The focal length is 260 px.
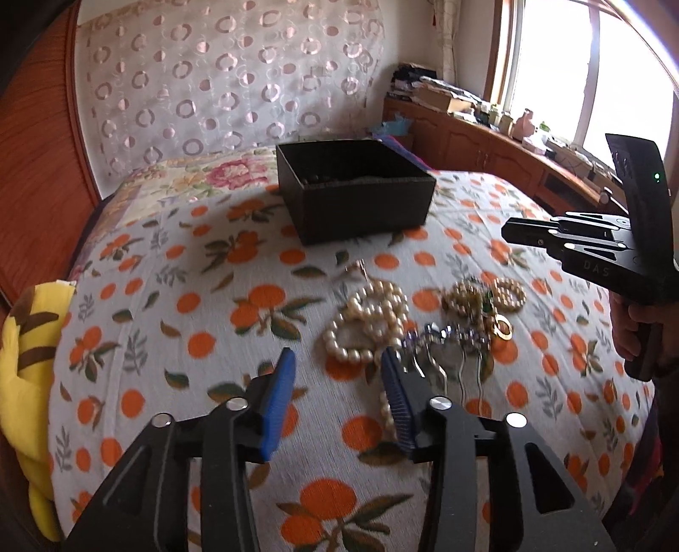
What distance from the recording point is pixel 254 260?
209 mm

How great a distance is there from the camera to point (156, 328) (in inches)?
6.15

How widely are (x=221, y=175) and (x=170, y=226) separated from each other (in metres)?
0.859

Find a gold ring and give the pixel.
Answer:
[503,327]

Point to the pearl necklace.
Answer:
(367,323)

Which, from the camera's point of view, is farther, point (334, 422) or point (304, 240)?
point (304, 240)

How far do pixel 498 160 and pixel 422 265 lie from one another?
1413mm

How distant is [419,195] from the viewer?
0.220 metres

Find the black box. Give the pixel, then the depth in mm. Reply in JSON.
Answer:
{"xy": [361, 204], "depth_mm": 208}

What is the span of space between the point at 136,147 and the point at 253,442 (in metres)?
2.209

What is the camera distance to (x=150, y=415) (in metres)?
0.114

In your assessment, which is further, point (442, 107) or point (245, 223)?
point (442, 107)

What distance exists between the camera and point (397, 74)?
1603mm

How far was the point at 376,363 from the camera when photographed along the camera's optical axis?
0.152 meters

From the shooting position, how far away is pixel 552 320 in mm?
182

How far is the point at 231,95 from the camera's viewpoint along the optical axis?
4.503ft

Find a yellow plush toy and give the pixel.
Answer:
(26,361)

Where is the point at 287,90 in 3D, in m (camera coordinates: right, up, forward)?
(-0.390, 1.485, 1.511)

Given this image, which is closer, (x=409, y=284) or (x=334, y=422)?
(x=334, y=422)

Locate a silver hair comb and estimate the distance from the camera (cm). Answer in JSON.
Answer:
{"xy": [446, 335], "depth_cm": 15.6}

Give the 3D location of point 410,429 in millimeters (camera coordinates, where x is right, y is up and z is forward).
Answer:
(21, -42, 68)

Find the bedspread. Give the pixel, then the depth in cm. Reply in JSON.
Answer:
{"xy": [178, 297], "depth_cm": 17.7}

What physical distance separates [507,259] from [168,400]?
1.050ft
